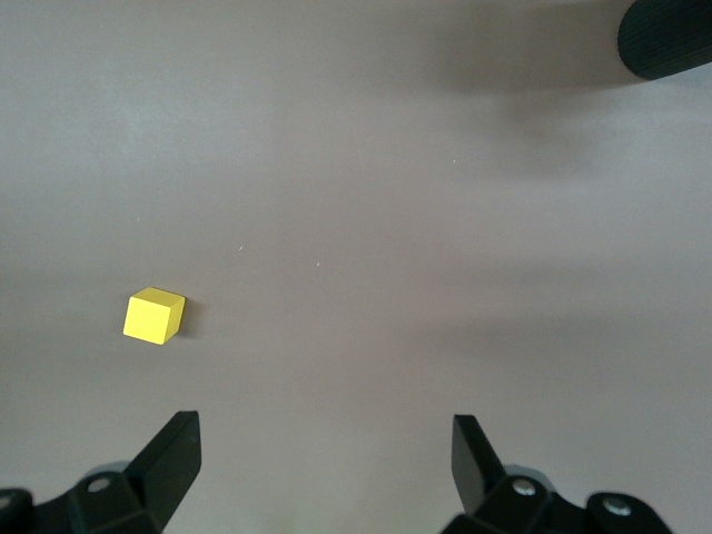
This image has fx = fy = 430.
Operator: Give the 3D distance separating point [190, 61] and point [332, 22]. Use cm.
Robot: Approximately 16.9 cm
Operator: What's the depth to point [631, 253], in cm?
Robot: Approximately 54.6 cm
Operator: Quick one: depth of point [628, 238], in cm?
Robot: Approximately 54.3 cm
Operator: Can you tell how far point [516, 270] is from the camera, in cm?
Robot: Approximately 54.9 cm
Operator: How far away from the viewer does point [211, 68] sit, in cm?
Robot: Approximately 49.4 cm
